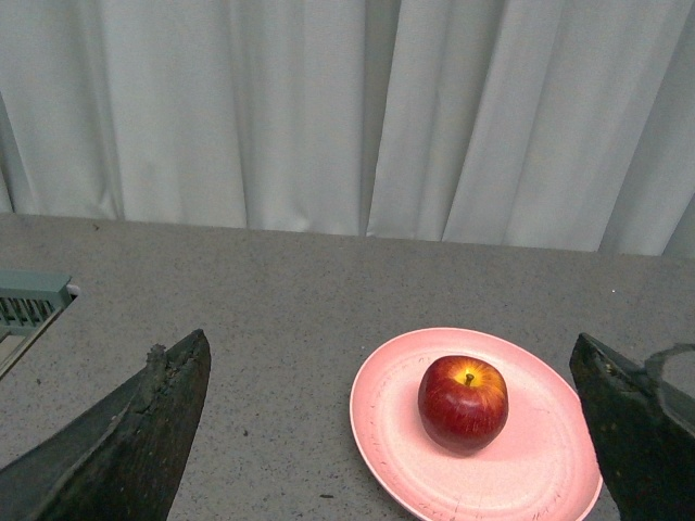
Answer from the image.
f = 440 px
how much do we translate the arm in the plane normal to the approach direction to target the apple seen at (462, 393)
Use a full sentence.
Depth aside, aligning with the apple seen at (462, 393) needs a move of 8.6 cm right and 20.4 cm down.
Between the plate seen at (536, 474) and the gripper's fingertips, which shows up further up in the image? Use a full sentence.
The gripper's fingertips are further up in the image.
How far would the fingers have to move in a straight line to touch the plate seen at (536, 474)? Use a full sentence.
The straight-line distance between the gripper tips and the plate seen at (536, 474) is 35.2 cm.
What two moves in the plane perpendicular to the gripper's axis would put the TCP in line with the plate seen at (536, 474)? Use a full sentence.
Aligning the claw with the plate seen at (536, 474) in the end effector's frame takes 15.6 cm right and 27.6 cm down.
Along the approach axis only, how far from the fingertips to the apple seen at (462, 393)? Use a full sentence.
The fingertips would draw even with the apple seen at (462, 393) after a forward move of 18.1 cm.
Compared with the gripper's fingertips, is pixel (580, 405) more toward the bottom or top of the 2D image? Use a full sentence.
Pixel (580, 405) is closer to the bottom edge than the gripper's fingertips.
